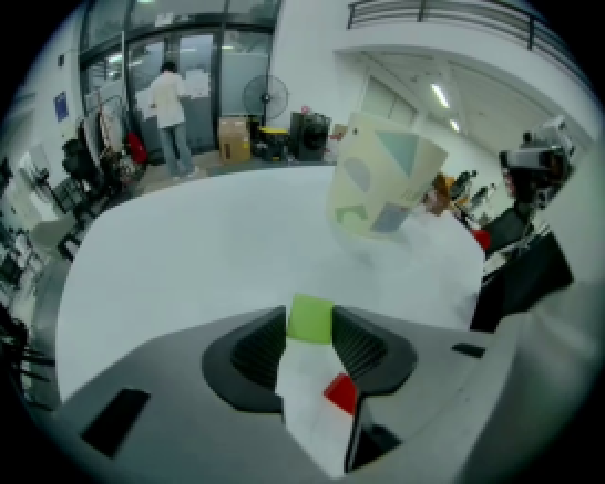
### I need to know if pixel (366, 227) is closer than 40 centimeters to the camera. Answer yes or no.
Yes

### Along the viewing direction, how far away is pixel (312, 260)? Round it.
21 centimeters

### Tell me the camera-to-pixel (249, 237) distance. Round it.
22 centimeters

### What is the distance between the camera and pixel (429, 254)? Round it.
25 centimeters

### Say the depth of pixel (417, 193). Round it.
18 centimeters

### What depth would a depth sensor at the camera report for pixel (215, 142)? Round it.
227 centimeters

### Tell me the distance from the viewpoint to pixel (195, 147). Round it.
213 centimeters

